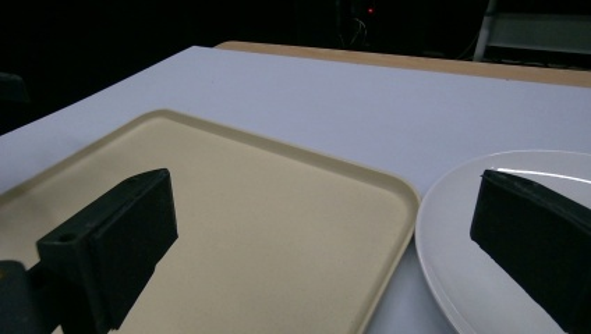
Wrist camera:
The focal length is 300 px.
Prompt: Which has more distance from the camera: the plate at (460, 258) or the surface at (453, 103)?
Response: That would be the surface at (453, 103).

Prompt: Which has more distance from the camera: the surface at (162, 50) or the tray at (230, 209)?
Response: That would be the surface at (162, 50).

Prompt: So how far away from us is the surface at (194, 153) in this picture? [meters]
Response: Approximately 0.344 m.

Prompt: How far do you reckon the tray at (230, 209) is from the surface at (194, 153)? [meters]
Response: Just about 0.109 m.

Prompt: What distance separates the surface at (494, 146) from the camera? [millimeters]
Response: About 284 mm from the camera.

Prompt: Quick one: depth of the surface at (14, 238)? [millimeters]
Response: 277 mm from the camera.

